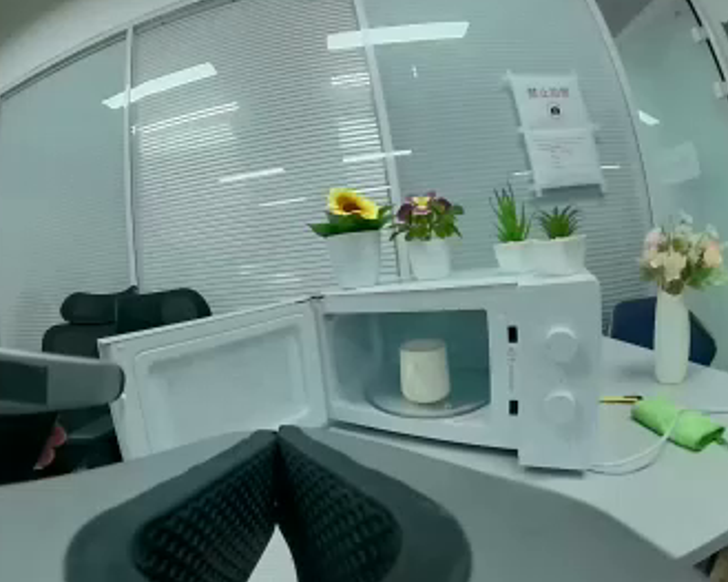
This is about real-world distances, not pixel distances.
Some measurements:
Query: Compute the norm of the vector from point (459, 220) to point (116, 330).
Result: About 1270 millimetres
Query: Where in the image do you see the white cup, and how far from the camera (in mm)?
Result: (423, 368), 559 millimetres
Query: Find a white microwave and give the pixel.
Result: (465, 346)
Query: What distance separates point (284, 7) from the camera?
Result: About 1155 millimetres
